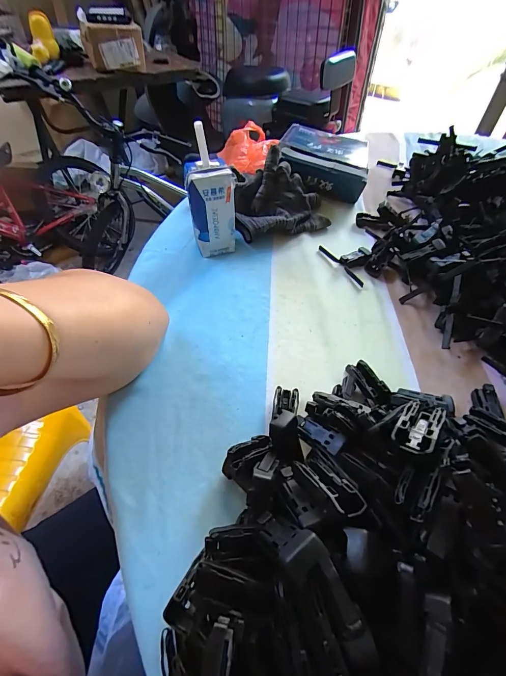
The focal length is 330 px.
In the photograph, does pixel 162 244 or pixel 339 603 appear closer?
pixel 339 603

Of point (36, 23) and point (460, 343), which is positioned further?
point (36, 23)

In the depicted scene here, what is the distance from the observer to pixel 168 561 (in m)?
0.22

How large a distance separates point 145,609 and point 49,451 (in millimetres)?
632

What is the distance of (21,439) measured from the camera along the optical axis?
0.68 meters

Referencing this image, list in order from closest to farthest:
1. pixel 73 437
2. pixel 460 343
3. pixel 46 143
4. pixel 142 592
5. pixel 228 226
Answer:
1. pixel 142 592
2. pixel 460 343
3. pixel 228 226
4. pixel 73 437
5. pixel 46 143

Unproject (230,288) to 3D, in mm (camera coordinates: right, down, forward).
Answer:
(-27, -58, 389)

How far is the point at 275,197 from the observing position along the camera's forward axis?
0.45m

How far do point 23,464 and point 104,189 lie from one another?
1052mm

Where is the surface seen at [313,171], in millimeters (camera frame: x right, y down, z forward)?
(90, -247, 488)

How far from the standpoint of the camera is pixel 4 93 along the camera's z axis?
1.11 meters

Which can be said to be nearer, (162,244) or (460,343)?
(460,343)

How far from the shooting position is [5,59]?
47.21 inches

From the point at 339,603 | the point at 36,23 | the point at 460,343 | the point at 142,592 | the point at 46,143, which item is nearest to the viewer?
the point at 339,603

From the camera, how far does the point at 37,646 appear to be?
0.658ft

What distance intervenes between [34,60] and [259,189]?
1.45 meters

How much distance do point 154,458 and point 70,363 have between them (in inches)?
4.25

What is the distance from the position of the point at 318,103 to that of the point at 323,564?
6.466 feet

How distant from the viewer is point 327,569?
15.9cm

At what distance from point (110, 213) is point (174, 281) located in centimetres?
135.2

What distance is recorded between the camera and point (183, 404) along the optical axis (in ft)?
0.95

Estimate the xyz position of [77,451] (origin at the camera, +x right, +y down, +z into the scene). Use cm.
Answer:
(-57.3, 37.1, 107.3)

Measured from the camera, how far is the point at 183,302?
372mm
